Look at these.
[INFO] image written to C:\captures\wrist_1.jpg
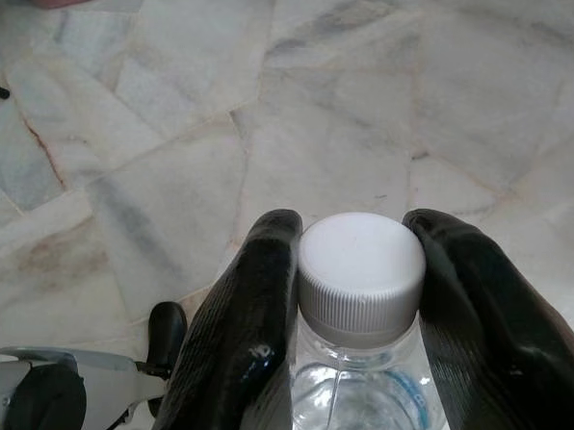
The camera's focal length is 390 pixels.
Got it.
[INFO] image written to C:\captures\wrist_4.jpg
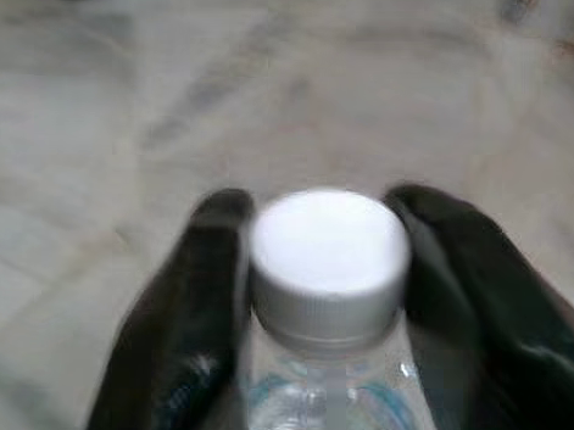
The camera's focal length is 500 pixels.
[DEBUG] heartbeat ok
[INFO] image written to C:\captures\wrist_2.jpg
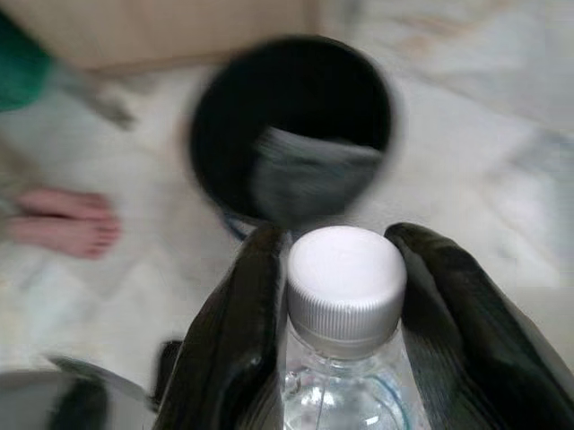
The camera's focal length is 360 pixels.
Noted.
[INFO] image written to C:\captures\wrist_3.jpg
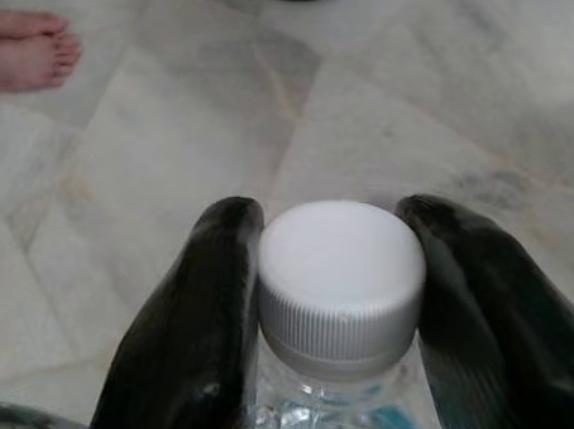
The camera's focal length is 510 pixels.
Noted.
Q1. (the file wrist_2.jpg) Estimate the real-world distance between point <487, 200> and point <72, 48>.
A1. about 36.1 inches

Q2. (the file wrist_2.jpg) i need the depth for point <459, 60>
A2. about 32.8 inches

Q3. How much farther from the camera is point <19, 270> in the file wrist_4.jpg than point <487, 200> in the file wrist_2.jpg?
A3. 5.0 inches

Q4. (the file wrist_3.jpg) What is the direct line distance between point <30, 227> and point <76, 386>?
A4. about 10.0 inches

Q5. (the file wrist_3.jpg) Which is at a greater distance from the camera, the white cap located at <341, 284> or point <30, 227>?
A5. point <30, 227>

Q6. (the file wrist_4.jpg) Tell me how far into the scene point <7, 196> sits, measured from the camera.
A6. about 35.3 inches

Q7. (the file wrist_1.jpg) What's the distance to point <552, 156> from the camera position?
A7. about 28.6 inches

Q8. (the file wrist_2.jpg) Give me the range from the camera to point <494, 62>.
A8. about 32.6 inches

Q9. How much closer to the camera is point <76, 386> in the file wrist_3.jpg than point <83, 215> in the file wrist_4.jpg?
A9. 5.0 inches

